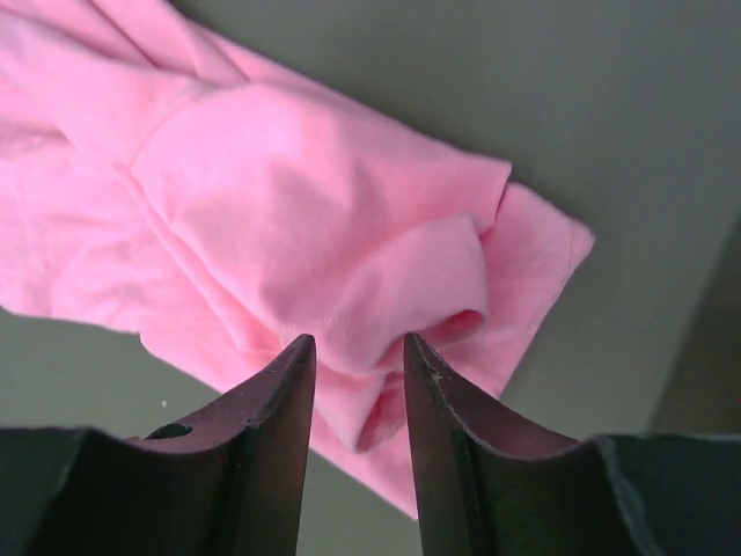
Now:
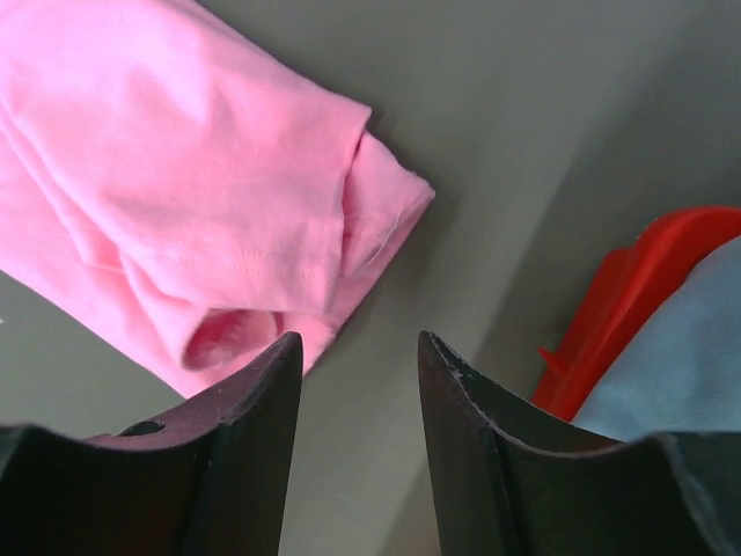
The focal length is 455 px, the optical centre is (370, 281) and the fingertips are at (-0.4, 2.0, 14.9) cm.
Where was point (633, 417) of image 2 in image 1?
out of view
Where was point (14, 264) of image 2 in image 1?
[175, 354]
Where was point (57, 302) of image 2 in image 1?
[216, 387]
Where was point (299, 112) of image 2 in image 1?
[438, 178]
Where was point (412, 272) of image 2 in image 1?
[577, 321]
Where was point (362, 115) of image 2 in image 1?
[503, 170]
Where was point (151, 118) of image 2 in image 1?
[297, 208]
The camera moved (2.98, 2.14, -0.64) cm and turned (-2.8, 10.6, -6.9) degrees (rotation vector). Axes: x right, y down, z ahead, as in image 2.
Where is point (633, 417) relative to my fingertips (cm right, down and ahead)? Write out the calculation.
Match in image 1: out of view, so can't triangulate
Depth by eye ~ 13.4 cm
Right of the camera ~ 7.9 cm
Down from the camera ~ 4.0 cm
Offset = (right, down, depth) - fingertips = (7.9, 4.0, 13.4) - (-0.4, 2.0, 14.9) = (8.3, 2.0, -1.5) cm
Is that point where the fingertips would close? no
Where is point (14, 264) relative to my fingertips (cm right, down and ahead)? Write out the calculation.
Match in image 1: (175, 354)
Lens distortion: too large to triangulate
Depth by eye ~ 22.5 cm
Right of the camera ~ -17.9 cm
Down from the camera ~ -0.9 cm
Offset = (right, down, depth) - fingertips = (-17.9, -0.9, 22.5) - (-0.4, 2.0, 14.9) = (-17.5, -2.9, 7.6) cm
Is that point where the fingertips would close? no
